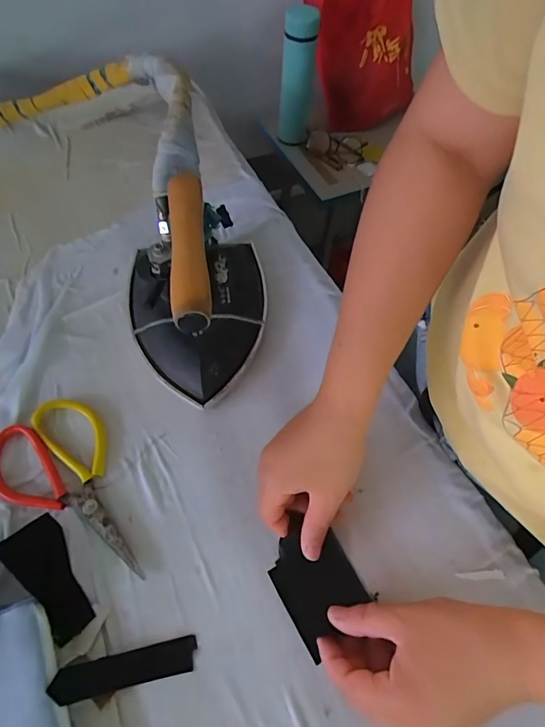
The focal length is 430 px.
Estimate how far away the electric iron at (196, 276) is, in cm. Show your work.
Edge pixels: (197, 176), (197, 405)
Actual size parallel to the image plane ≈ 21.6 cm
Size in the image = 405 − 176 = 229 px
Distance from the camera = focal length × actual size ÷ size in the image = 430 × 21.6 ÷ 229 = 40.6 cm
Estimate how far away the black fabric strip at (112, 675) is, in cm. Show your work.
Edge pixels: (46, 691), (196, 649)
Actual size parallel to the image plane ≈ 10.7 cm
Size in the image = √((196 − 46)² + (691 − 649)²) = 156 px
Distance from the camera = focal length × actual size ÷ size in the image = 430 × 10.7 ÷ 156 = 29.5 cm
